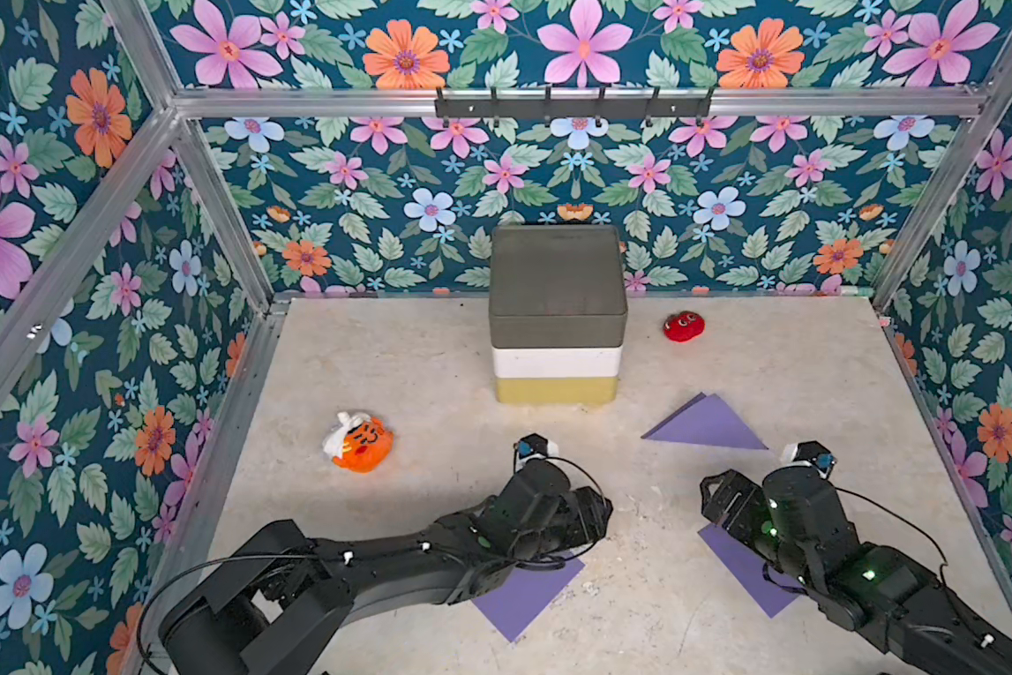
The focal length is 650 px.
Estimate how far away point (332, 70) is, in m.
0.925
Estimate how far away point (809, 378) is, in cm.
111.6
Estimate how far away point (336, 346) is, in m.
1.155
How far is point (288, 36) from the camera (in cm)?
88.6
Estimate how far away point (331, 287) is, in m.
1.245
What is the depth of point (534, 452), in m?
0.816
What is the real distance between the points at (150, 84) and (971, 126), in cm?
119.5
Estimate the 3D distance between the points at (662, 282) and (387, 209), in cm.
52.7
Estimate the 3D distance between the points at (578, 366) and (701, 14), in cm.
51.9
